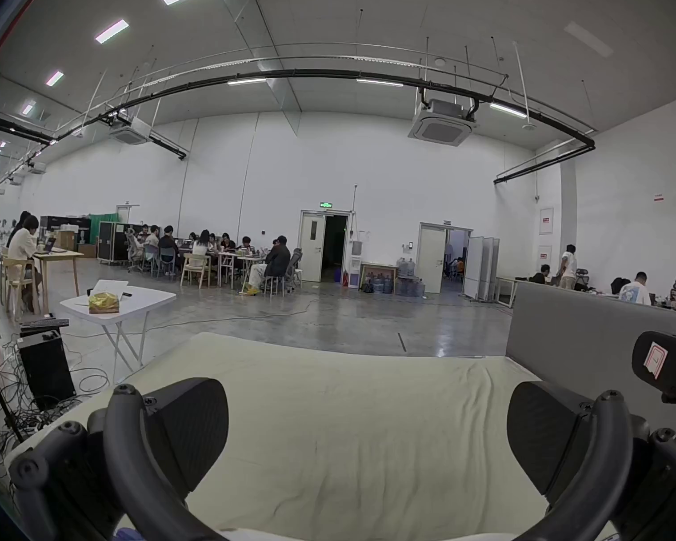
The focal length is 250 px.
Tell me the distance between the camera and the surface at (300, 335).
Answer:
Approx. 3.1 m.
Compute the depth of the surface at (377, 103) in camera coordinates.
Answer:
Approx. 6.2 m.
For this image, determine the depth of the surface at (467, 281).
Answer:
Approx. 6.9 m.
How far is the surface at (467, 281) to the surface at (385, 289)?
Answer:
Approx. 2.6 m.
Work out how far the surface at (385, 289) is from the camera's viewpoint.
Answer:
Approx. 6.7 m.
Checking: how far is the surface at (184, 199) from my camera right now?
Answer:
Approx. 7.5 m.
